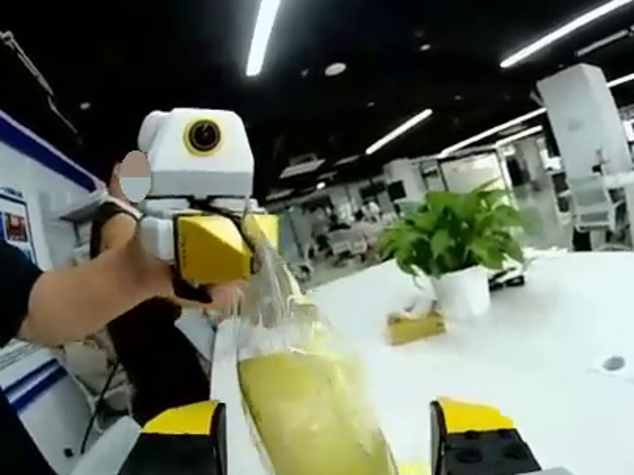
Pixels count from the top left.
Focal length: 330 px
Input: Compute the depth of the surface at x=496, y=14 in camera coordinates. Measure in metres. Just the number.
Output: 2.488
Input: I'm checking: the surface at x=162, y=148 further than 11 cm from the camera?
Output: yes
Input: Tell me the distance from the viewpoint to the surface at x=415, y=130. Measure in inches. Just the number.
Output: 211.3
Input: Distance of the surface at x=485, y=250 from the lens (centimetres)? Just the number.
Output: 65.8
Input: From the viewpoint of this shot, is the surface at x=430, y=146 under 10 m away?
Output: yes
